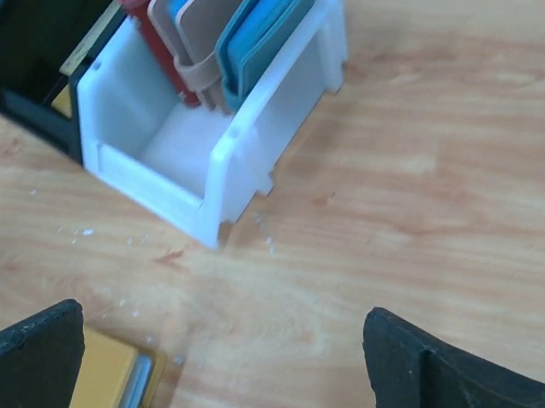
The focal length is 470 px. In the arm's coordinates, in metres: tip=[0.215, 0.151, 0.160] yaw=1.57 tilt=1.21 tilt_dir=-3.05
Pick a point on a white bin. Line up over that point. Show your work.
White bin: at (185, 158)
Spot straight below the gripper: (295, 360)
Offset right in the picture ≈ -0.075 m
Offset up in the picture ≈ 0.150 m
Picture right, in the arm's axes = (cos(yaw), sin(yaw)) = (cos(1.57), sin(1.57)) = (0.001, 1.000)
Picture up, in the arm's axes = (-sin(yaw), cos(yaw)) = (-1.000, 0.001)
Move = offset right × picture right + offset up × picture up = -0.075 × (0.001, 1.000) + 0.150 × (-1.000, 0.001) = (-0.150, -0.075) m
Goal = tip + move = (0.215, 0.151) + (-0.150, -0.075) = (0.065, 0.076) m
Length of the move = √((-0.150)² + (-0.075)²) = 0.168 m
Already lined up (within 0.02 m)? 0.168 ≥ 0.02, so no
